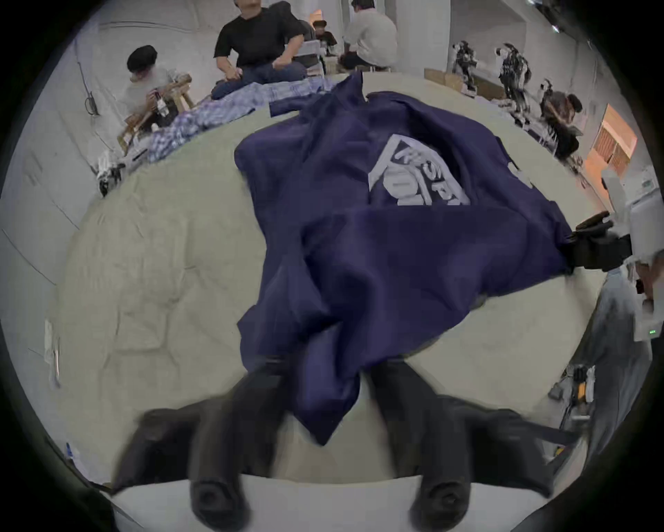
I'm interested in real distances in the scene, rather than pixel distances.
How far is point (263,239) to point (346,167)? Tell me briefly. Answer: Looks like 10.3cm.
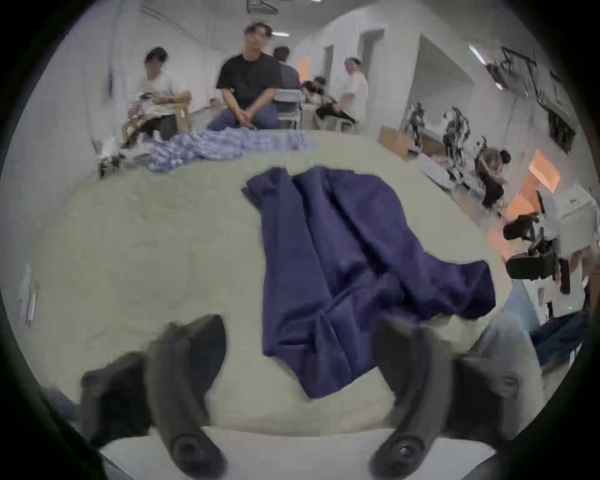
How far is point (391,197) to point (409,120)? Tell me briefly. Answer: Looks like 404.0cm.
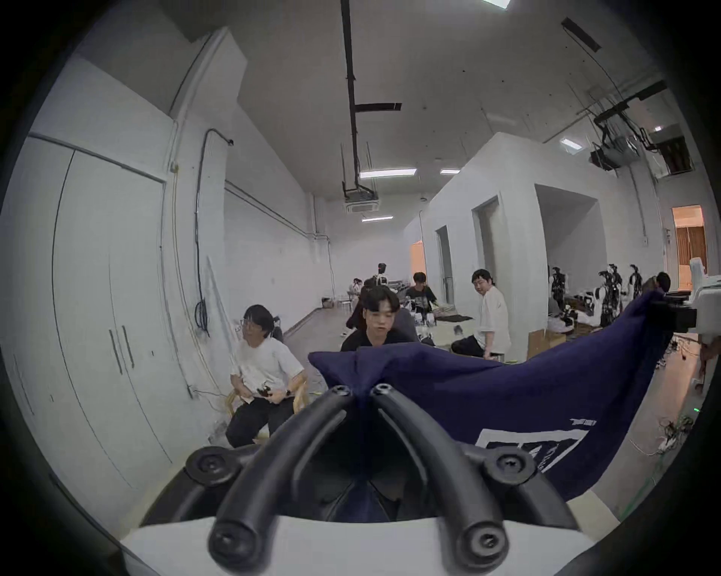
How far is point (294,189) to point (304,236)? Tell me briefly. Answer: Looks like 189.6cm.
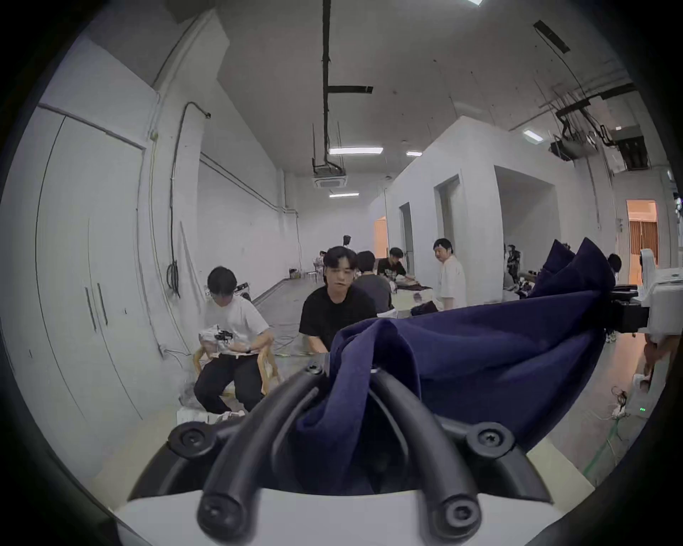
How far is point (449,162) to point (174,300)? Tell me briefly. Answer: Looks like 400.5cm.
